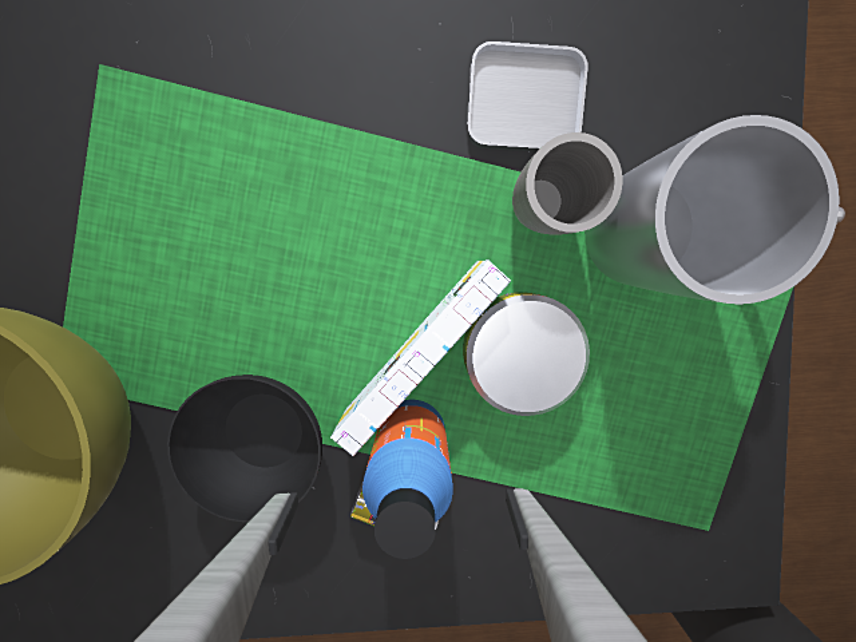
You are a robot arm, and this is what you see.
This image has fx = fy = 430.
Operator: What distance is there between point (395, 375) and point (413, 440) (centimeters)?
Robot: 4
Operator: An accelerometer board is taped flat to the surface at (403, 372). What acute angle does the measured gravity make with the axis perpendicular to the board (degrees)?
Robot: 1
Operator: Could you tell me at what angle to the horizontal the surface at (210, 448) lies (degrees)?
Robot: 45
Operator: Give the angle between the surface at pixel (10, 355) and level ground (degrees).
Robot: 45
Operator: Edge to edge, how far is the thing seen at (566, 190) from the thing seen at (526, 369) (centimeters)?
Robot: 4
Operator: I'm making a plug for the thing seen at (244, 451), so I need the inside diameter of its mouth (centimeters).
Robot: 10
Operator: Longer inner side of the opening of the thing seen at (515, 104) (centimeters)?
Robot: 8
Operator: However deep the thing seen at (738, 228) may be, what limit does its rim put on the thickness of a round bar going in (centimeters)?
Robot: 8
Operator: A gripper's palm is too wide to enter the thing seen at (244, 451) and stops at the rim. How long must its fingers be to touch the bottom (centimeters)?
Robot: 4
